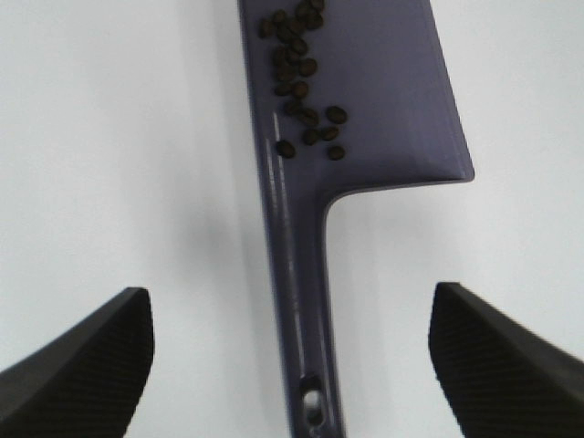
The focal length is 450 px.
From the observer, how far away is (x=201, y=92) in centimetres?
24.4

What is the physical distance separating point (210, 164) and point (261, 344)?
0.11m

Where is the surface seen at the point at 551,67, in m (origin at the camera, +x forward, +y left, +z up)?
(0.265, -0.152, 0.077)

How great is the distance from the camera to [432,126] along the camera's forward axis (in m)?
0.26

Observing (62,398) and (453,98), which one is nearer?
(62,398)

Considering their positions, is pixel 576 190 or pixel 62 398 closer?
pixel 62 398

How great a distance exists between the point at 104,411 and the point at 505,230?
0.24 metres

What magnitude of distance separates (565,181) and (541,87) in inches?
2.26

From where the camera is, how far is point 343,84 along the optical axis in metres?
0.25

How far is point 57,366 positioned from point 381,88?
0.22m

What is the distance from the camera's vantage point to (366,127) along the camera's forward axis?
0.26m

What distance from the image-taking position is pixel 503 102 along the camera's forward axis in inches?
10.39

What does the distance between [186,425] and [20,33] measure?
0.748 ft

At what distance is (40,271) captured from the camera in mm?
243

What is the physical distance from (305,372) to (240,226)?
9.0 cm

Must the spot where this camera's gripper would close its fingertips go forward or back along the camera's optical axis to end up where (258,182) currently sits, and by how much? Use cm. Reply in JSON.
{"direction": "forward", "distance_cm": 13.0}

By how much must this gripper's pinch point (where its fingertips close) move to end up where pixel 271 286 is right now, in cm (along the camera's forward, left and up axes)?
(13.5, 1.1, -1.8)

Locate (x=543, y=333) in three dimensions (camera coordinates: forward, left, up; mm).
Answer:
(273, -152, -81)

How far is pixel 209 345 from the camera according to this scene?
0.837ft

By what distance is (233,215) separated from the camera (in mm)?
251

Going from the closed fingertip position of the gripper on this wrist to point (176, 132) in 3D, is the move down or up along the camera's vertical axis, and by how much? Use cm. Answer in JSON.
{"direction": "up", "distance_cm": 6.8}

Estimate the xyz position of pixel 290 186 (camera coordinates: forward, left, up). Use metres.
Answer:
(0.252, 0.000, 0.007)

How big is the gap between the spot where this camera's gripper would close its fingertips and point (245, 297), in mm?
138

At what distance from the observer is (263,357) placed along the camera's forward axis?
258mm

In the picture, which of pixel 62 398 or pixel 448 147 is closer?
pixel 62 398
